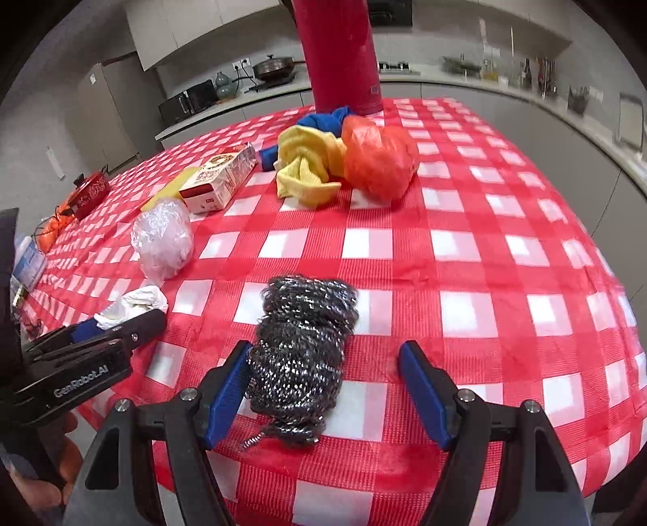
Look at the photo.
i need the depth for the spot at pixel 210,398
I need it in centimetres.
7.3 cm
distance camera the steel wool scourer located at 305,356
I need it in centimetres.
9.4 cm
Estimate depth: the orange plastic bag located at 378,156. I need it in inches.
6.2 in
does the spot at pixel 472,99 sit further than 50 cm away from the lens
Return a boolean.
True
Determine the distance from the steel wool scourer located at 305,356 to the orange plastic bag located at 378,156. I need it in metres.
0.141 m
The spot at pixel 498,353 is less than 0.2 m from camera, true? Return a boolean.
True
